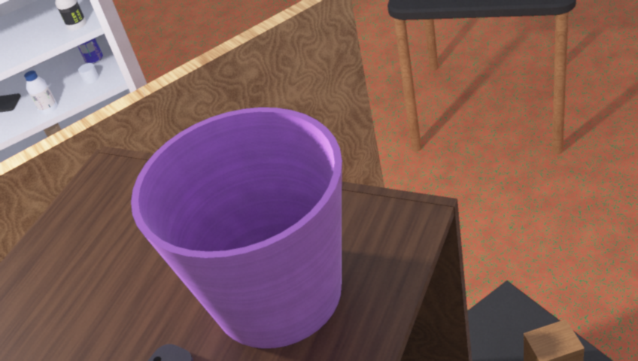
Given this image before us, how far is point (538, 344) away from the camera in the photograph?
0.812 m

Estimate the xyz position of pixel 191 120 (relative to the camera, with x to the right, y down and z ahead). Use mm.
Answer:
(-146, -69, 879)

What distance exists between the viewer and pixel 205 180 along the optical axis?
35.2cm

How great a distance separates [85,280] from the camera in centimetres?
39.4

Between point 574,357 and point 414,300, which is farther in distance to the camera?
point 574,357

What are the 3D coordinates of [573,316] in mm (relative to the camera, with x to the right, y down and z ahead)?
(556, 296, 1673)

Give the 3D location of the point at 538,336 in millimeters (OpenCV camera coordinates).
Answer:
(234, 167, 819)

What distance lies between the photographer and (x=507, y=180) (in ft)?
6.588

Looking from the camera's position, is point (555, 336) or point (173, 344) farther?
point (555, 336)

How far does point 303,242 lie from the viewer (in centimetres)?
29.1

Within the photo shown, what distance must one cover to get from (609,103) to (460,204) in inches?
21.97

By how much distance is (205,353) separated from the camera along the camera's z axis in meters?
0.346

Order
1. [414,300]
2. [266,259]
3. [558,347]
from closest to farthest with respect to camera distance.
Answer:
[266,259]
[414,300]
[558,347]

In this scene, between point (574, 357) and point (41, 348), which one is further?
point (574, 357)

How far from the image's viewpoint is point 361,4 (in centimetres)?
278.6

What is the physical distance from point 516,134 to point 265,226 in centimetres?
185.2

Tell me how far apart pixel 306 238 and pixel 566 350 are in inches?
23.41

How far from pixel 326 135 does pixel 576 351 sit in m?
0.583

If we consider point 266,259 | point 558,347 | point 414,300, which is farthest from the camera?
point 558,347

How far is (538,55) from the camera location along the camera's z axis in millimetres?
2371

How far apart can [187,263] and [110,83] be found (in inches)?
72.24

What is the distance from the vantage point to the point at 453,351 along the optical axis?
47.4 centimetres

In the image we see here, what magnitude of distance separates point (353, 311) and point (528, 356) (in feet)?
1.793
